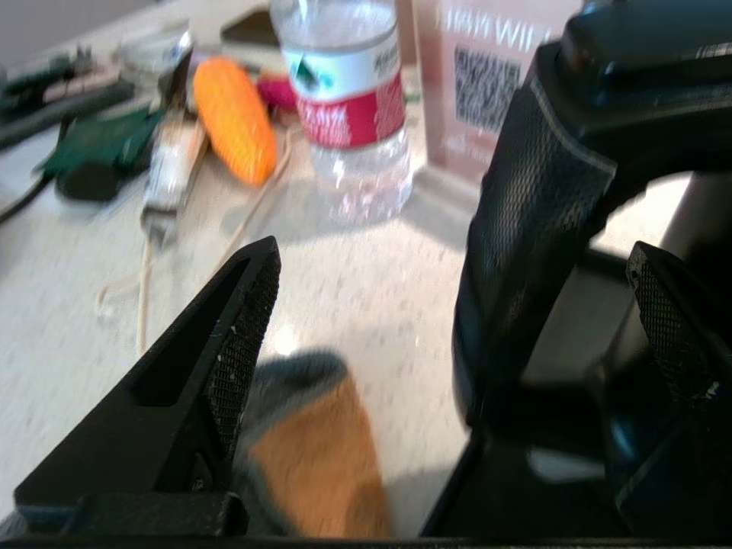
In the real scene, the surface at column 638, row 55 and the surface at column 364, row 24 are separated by 7.4 in, point to point.
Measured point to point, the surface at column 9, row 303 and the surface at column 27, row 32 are 60.1 in apart.
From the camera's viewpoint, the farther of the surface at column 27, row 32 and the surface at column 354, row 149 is the surface at column 27, row 32.
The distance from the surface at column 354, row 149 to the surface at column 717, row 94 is 8.9 in.
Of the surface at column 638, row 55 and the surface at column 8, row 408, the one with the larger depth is the surface at column 8, row 408.
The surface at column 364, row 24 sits 9.5 in from the camera.
